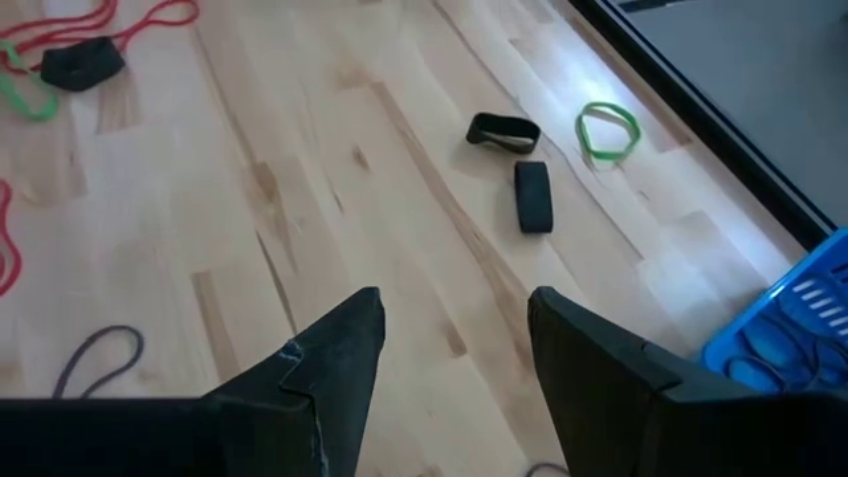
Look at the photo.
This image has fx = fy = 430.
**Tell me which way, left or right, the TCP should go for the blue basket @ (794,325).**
My answer: right.

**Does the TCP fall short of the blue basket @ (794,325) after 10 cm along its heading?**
Yes.

